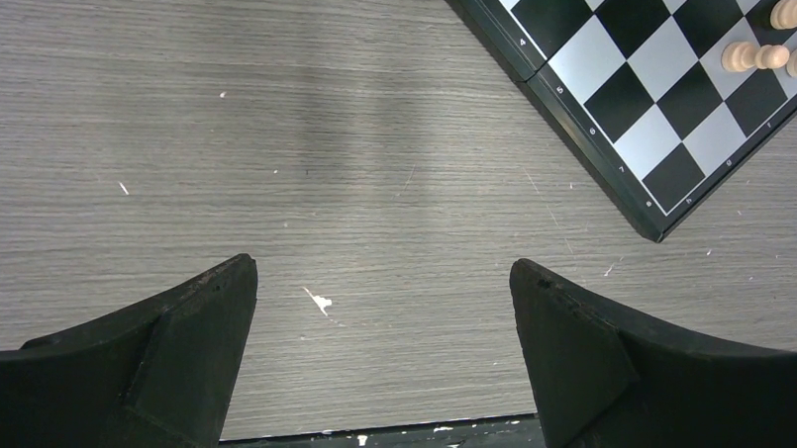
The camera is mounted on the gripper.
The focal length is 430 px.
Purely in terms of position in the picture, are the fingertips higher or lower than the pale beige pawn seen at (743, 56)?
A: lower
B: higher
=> A
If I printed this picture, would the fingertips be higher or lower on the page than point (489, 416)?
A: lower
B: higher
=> B
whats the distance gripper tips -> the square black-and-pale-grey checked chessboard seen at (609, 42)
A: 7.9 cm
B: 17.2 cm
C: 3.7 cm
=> B
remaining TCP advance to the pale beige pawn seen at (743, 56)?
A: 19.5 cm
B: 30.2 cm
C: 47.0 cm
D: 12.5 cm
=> D
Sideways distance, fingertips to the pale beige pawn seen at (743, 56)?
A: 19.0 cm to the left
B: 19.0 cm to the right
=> B
